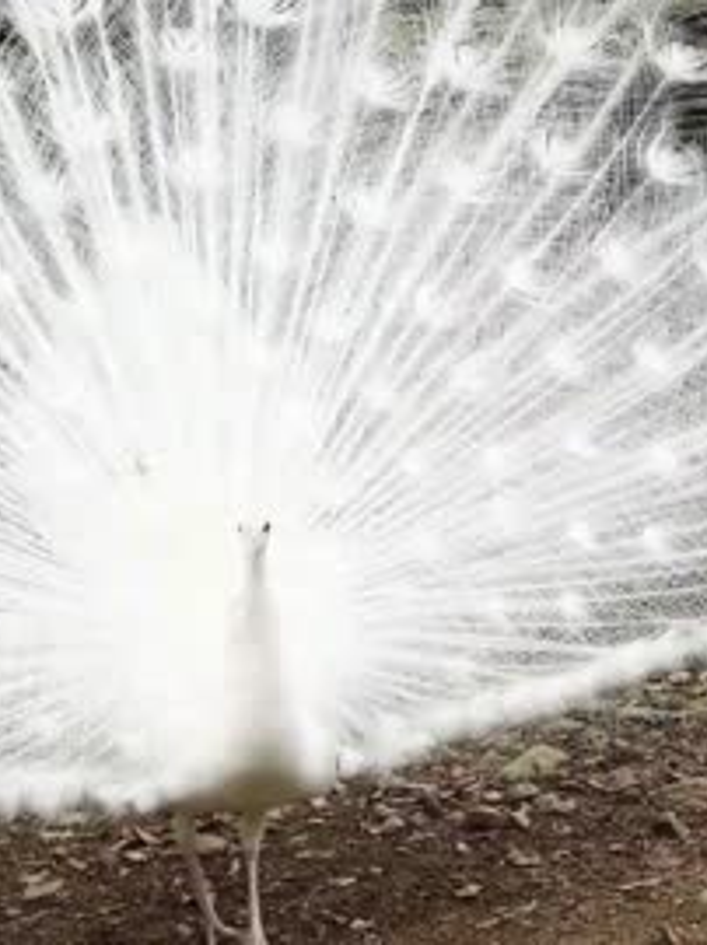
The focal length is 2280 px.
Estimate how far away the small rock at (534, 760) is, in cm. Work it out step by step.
Edges: (500, 769), (568, 755)
True size ≈ 14.2 cm
Size in the image = √((568 - 500)² + (769 - 755)²) = 69 px
Depth = focal length · true size / size in the image = 2280 · 14.2 / 69 = 469.2 cm
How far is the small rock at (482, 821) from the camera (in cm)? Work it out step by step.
Edges: (459, 820), (513, 820)
True size ≈ 10.5 cm
Size in the image = 513 - 459 = 54 px
Depth = focal length · true size / size in the image = 2280 · 10.5 / 54 = 443.3 cm
